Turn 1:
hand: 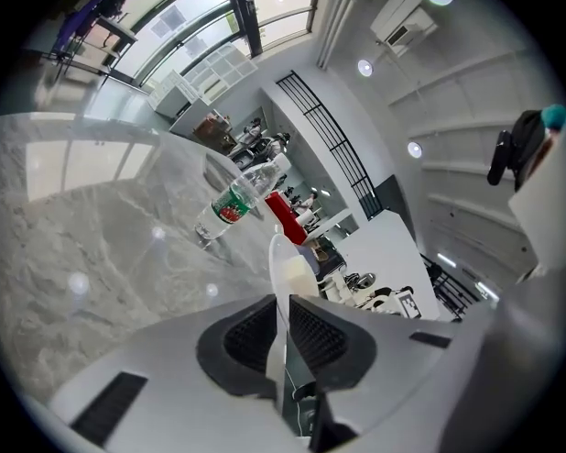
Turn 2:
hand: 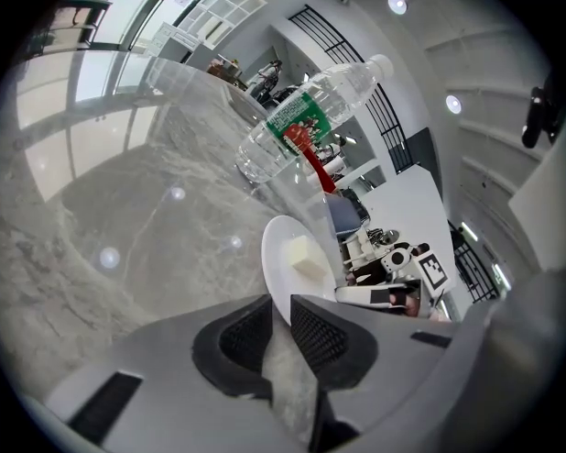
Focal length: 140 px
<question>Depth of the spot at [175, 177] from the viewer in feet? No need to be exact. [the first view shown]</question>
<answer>roughly 1 ft</answer>
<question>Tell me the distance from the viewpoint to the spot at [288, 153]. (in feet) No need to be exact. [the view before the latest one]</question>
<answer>roughly 20 ft</answer>
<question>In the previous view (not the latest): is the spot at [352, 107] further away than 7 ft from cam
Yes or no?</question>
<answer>yes</answer>
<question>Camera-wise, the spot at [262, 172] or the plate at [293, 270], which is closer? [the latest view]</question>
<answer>the plate at [293, 270]</answer>
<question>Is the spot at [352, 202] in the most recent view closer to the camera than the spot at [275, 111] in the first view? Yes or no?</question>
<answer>yes</answer>
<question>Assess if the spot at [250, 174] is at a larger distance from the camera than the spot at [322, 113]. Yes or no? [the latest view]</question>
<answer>yes</answer>
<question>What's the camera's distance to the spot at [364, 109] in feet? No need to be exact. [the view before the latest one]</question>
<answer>roughly 12 ft</answer>
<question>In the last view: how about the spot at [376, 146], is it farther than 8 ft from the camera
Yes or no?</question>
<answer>yes</answer>
